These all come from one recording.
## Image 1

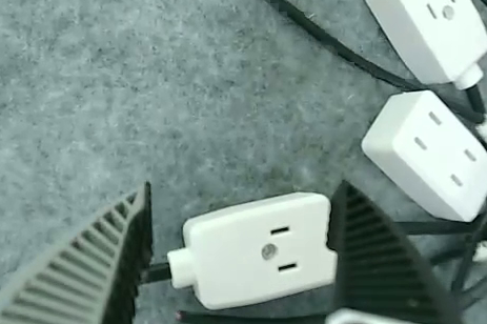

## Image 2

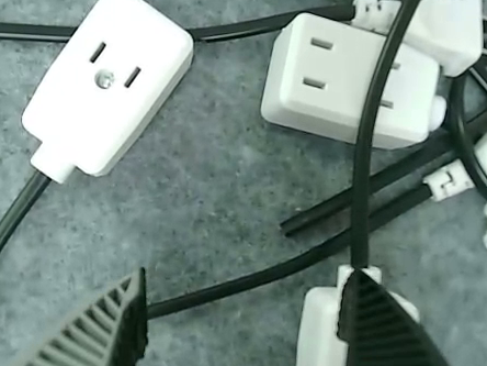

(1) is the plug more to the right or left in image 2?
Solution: Left.
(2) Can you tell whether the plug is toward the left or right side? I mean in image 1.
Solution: Right.
